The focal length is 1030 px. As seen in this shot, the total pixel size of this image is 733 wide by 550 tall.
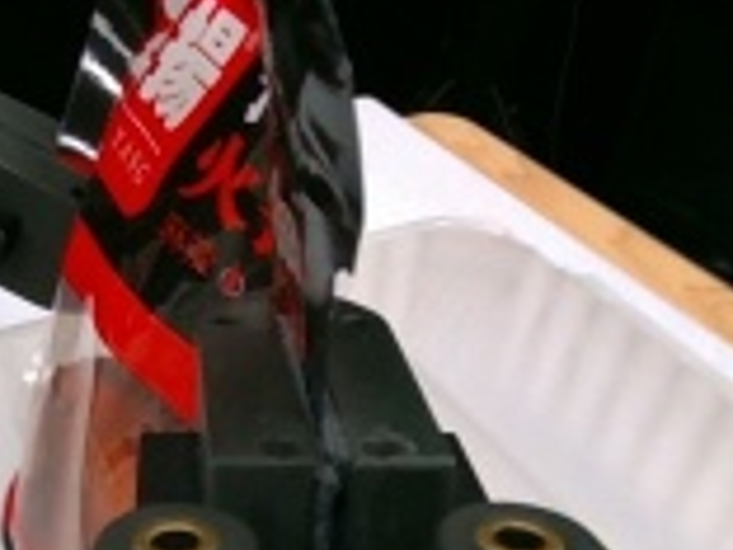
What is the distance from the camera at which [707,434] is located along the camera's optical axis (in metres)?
0.272

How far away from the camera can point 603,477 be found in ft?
0.989

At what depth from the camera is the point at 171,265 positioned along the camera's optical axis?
11.7cm

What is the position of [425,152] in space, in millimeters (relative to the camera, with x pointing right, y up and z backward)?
(27, 62, -539)

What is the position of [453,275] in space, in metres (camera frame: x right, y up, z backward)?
(0.025, 0.000, -0.319)

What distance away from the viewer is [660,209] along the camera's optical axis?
172.4cm

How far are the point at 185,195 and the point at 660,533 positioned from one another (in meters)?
0.215

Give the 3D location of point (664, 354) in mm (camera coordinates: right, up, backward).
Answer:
(75, -21, -279)

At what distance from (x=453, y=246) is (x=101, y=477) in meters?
0.200

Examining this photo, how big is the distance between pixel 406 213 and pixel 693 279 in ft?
0.449

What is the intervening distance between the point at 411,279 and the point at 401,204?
0.183 metres

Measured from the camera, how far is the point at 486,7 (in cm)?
151.4

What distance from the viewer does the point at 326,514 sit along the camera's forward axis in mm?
78

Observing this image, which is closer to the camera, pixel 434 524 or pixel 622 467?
pixel 434 524

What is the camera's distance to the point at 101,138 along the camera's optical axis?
0.145m

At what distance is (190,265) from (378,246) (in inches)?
7.48

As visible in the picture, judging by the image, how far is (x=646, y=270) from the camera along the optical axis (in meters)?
0.507

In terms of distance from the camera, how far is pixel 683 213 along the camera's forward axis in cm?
170.7
